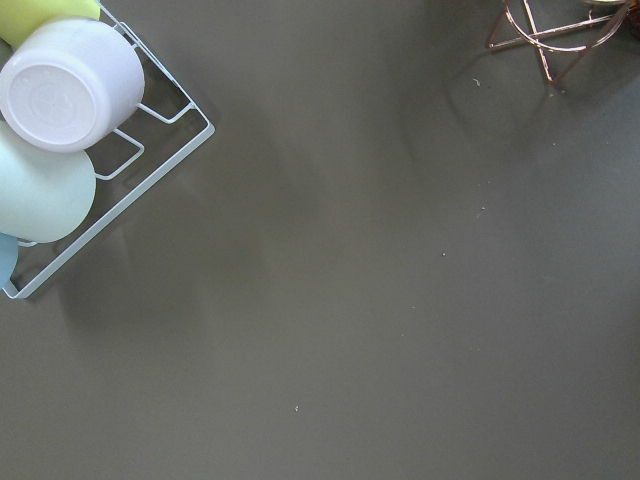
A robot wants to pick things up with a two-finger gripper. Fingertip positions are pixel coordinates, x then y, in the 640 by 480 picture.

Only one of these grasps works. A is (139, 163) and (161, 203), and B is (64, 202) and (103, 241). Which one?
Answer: A

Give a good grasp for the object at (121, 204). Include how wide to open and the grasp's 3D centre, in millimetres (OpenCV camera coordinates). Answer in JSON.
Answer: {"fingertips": [[142, 170], [161, 192]], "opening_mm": 26, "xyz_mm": [-146, -53, 403]}

